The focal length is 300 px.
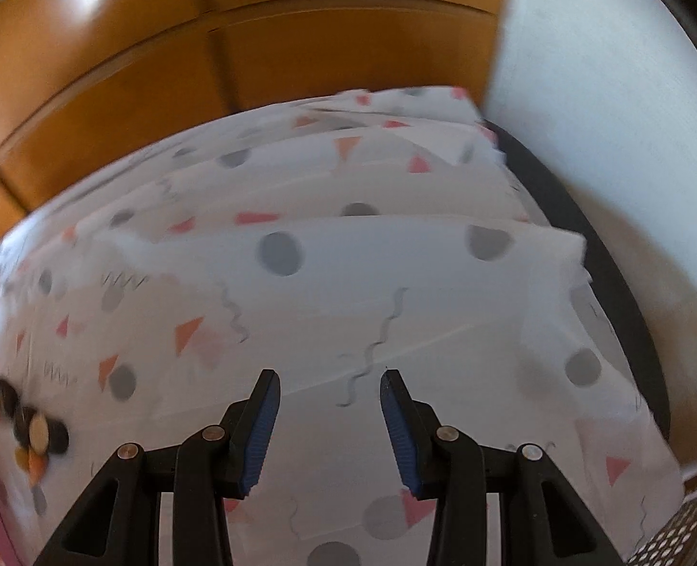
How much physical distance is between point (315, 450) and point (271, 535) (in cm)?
6.5

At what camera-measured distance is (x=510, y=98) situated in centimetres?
34.6

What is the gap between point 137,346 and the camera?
0.185 m

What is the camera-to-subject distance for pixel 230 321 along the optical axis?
7.73 inches

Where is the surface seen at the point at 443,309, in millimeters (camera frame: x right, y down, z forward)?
(63, 17, 189)

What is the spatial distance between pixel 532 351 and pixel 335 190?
206 millimetres

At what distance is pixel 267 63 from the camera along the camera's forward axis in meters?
0.268

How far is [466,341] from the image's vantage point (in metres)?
0.185

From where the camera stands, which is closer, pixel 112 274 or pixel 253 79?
pixel 112 274

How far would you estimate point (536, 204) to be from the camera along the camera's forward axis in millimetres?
267

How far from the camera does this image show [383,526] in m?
0.129

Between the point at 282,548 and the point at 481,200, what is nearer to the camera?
the point at 282,548

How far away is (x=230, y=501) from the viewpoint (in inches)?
5.24

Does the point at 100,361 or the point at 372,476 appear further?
the point at 100,361

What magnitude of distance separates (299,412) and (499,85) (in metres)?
0.521

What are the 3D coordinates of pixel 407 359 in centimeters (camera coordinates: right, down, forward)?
(3.8, 4.8, 18.0)

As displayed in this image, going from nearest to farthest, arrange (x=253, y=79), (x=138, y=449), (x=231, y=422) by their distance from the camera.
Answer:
(x=138, y=449) < (x=231, y=422) < (x=253, y=79)

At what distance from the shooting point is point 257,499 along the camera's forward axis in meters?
0.136

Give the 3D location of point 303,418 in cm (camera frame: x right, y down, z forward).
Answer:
(-2.6, 8.2, 16.3)

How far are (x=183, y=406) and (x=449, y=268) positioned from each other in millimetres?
198

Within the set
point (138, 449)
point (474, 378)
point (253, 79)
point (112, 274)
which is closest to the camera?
point (138, 449)

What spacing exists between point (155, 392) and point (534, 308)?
10.53 inches

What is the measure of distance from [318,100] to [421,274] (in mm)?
268
